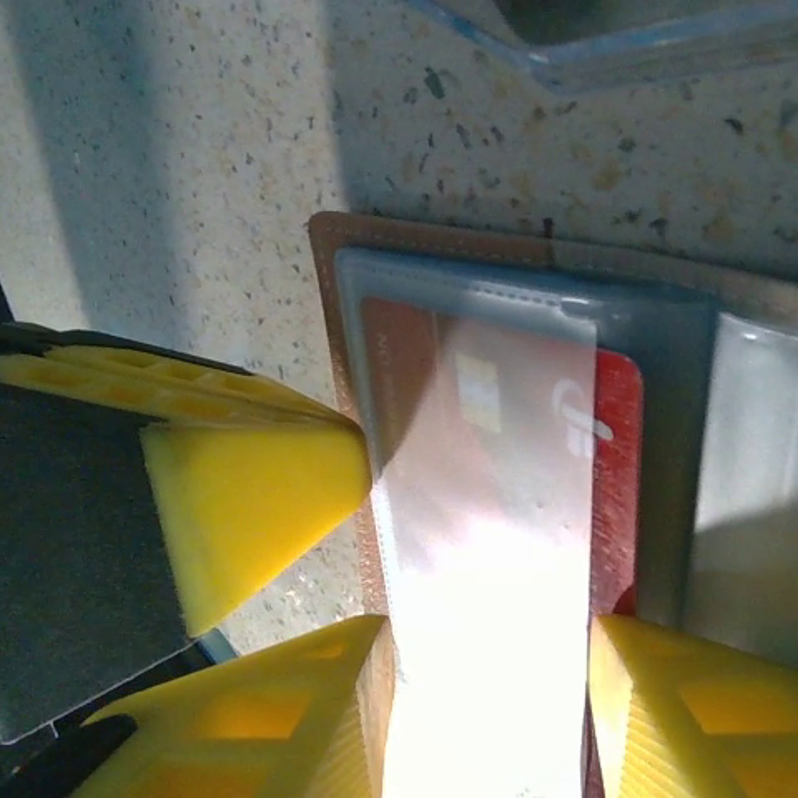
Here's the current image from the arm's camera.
Q: Find the gripper displacement, left-right and up-down in the camera view, that aligns it with the red credit card at pixel (615, 436). Round it. Tell me briefly.
A: It needs 2 centimetres right and 3 centimetres up.
Q: Please report the distance between the lens and the red credit card at pixel (615, 436). Round it. Tell me briefly.
A: I'd say 8 centimetres.
